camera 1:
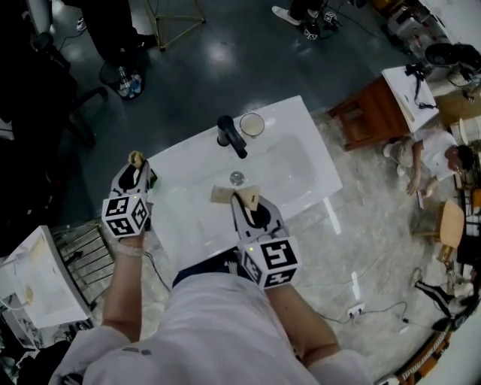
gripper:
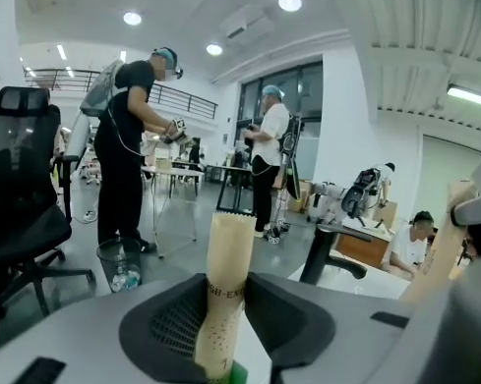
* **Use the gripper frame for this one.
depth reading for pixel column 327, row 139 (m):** 3.31
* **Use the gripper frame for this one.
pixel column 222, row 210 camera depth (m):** 2.44
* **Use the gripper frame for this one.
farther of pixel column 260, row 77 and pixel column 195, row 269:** pixel column 260, row 77
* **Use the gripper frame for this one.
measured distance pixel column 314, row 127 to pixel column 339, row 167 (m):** 1.45
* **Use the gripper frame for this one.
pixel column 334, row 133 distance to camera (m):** 3.19
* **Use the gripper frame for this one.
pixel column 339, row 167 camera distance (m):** 3.14
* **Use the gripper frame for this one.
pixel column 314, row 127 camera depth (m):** 3.85
